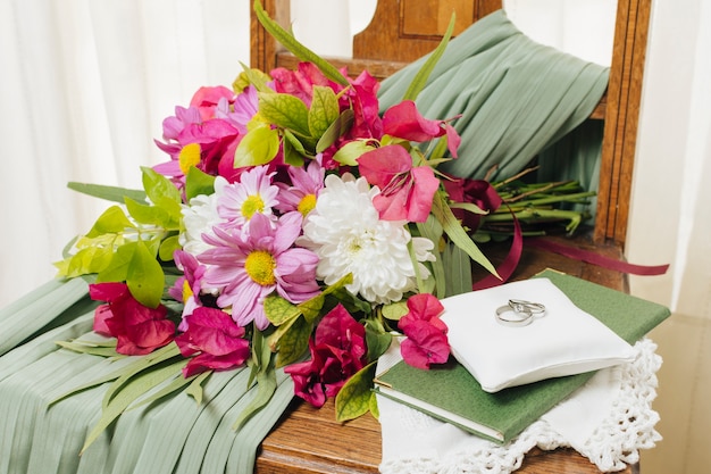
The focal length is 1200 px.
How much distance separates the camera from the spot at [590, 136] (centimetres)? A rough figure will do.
102 centimetres or so.

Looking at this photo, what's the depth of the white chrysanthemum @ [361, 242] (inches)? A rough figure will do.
About 30 inches from the camera.

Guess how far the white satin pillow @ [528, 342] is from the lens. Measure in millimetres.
About 716 millimetres.

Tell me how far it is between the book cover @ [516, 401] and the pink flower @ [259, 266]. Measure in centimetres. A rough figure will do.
Roughly 18 centimetres.

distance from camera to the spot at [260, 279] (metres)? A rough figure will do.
Roughly 0.76 metres from the viewpoint.

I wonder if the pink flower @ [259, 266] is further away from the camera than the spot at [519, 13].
No

